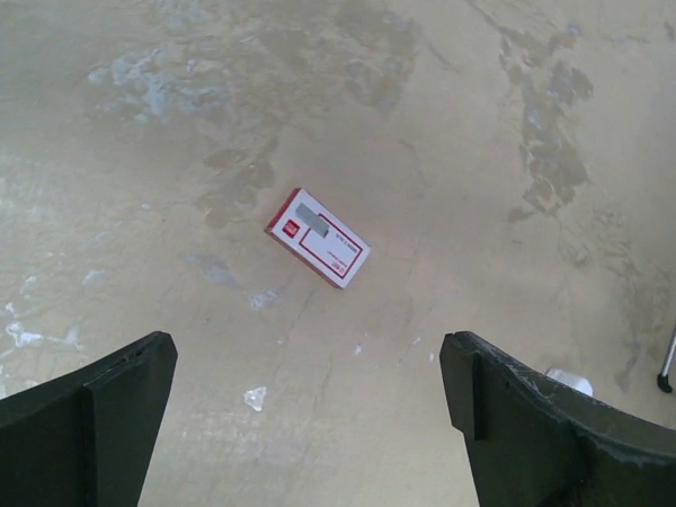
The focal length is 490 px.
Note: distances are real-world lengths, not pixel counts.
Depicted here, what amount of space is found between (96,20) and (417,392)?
34.4 centimetres

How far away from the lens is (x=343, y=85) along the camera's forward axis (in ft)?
1.156

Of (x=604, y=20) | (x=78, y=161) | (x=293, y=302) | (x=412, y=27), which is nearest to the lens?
(x=78, y=161)

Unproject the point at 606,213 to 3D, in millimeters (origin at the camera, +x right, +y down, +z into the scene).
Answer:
(277, -41, 496)

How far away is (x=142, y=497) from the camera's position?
0.305 metres

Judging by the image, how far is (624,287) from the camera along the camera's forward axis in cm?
51.7

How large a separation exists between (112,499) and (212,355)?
0.218m

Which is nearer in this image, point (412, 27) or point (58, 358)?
point (58, 358)

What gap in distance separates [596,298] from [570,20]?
0.896 ft

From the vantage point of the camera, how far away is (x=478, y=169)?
0.415 m

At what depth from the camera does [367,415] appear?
0.378 meters

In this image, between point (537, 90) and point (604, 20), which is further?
point (604, 20)

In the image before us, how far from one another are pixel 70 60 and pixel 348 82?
180 millimetres

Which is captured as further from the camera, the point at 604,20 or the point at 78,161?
the point at 604,20

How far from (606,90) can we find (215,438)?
485 millimetres

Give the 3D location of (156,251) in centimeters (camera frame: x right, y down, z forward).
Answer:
(-11.3, -0.1, 30.1)

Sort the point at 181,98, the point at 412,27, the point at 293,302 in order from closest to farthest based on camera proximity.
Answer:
1. the point at 181,98
2. the point at 293,302
3. the point at 412,27

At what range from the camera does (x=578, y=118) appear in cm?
46.9

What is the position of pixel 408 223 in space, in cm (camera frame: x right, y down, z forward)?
(5.6, -2.4, 38.5)

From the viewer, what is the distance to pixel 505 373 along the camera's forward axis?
10.7 cm

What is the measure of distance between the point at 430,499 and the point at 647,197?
1.290 feet

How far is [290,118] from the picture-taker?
1.102ft

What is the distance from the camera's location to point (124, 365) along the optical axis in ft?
0.366
